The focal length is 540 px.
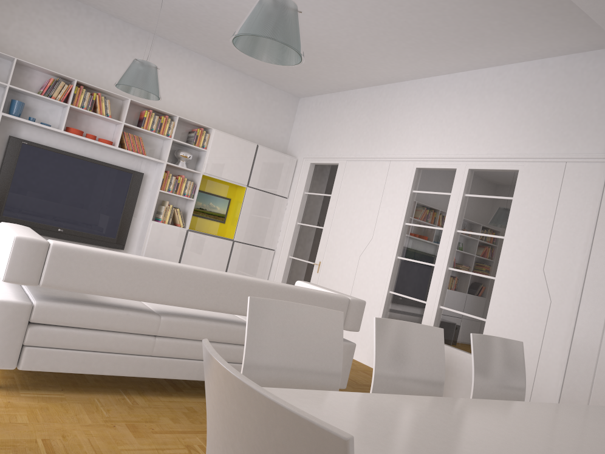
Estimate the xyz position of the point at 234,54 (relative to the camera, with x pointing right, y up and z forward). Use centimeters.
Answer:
(-93, 237, 735)

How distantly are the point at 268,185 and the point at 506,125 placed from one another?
3.78 m

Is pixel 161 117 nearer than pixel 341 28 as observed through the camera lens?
No

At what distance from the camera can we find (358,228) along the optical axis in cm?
691

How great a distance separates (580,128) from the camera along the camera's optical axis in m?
4.78

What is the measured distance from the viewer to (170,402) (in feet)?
11.3

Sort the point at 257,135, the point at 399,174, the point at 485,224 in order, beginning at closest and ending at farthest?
the point at 485,224 < the point at 399,174 < the point at 257,135

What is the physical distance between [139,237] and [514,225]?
483 cm

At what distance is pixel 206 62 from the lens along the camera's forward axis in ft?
25.6

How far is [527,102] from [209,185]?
4.52m

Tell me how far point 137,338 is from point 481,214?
12.0ft

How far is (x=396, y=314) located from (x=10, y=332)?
13.7 ft

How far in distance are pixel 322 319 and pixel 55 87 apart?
5.60 meters

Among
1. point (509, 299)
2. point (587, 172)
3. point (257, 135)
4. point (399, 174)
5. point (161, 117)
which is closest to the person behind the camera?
point (587, 172)

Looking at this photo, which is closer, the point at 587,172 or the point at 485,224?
the point at 587,172

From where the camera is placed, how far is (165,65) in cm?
748

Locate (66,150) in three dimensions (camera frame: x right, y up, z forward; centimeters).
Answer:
(-298, 97, 680)

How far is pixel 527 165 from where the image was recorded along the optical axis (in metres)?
5.13

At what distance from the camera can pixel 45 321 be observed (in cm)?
305

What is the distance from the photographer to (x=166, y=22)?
22.2ft

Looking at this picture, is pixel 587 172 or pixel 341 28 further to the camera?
pixel 341 28

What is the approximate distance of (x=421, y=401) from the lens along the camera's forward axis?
193 centimetres

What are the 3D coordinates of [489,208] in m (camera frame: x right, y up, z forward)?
(1.89, 0.18, 5.43)
